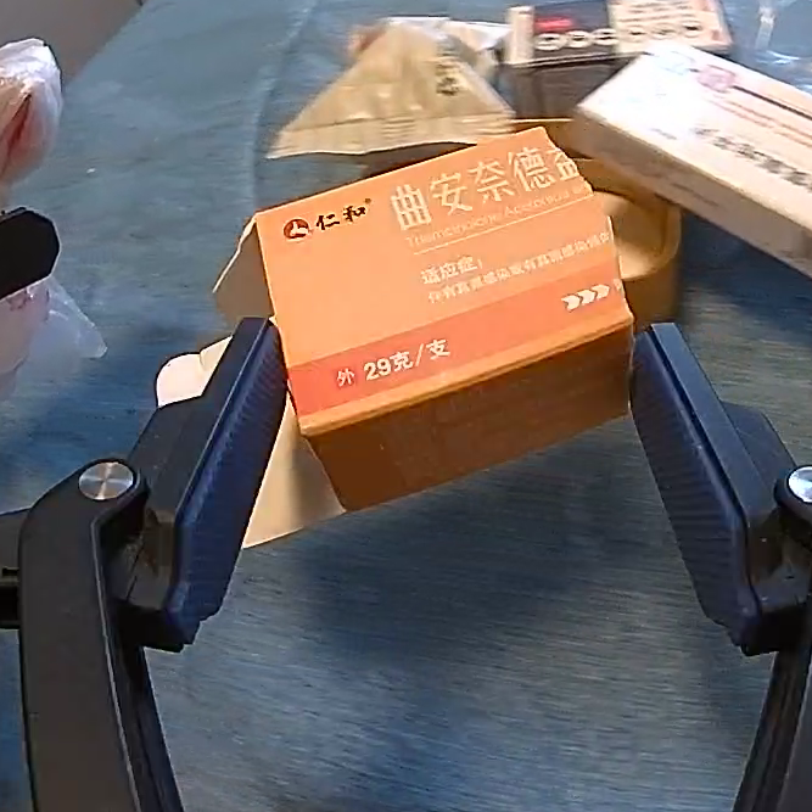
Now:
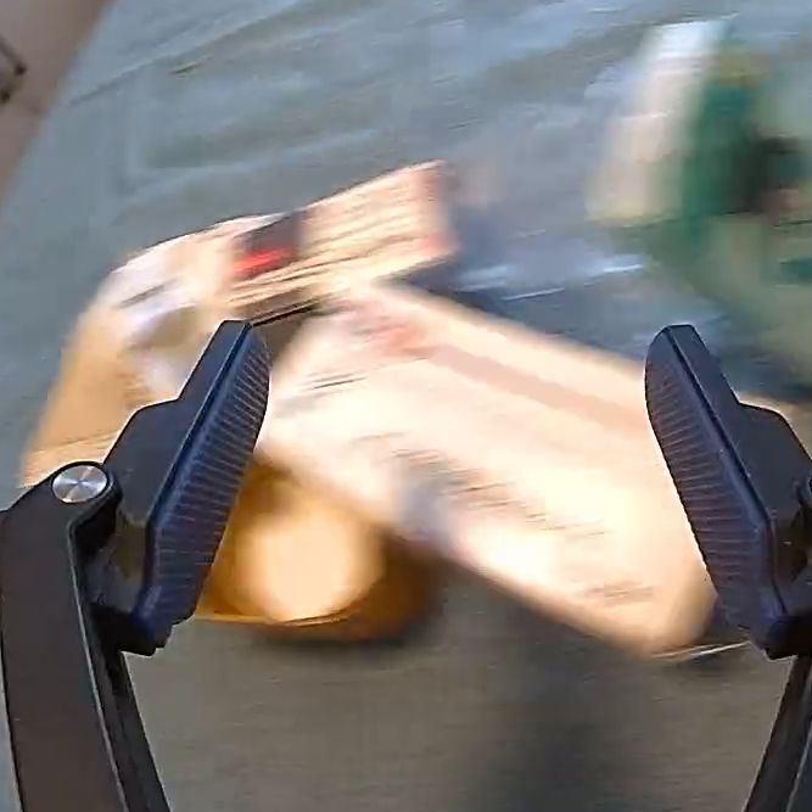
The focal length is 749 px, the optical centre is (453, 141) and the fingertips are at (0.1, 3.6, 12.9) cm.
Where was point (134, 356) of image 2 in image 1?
[450, 57]
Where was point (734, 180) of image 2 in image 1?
out of view
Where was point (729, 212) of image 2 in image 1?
out of view
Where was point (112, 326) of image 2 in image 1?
[418, 32]
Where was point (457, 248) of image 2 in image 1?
[731, 43]
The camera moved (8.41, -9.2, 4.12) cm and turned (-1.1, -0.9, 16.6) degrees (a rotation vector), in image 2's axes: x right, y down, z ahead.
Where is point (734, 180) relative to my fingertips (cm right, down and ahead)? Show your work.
In image 1: out of view, so can't triangulate
Depth ~ 14.0 cm
Right of the camera ~ 5.5 cm
Down from the camera ~ 0.8 cm
From the fingertips = (right, down, depth) - fingertips = (5.5, 0.8, 14.0) - (0.1, 3.6, 12.9) = (5.4, -2.8, 1.1) cm
Between the fingers? no
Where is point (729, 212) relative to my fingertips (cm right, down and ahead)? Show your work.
In image 1: out of view, so can't triangulate
Depth ~ 13.8 cm
Right of the camera ~ 5.4 cm
Down from the camera ~ 1.4 cm
From the fingertips = (right, down, depth) - fingertips = (5.4, 1.4, 13.8) - (0.1, 3.6, 12.9) = (5.3, -2.2, 0.9) cm
Between the fingers? no
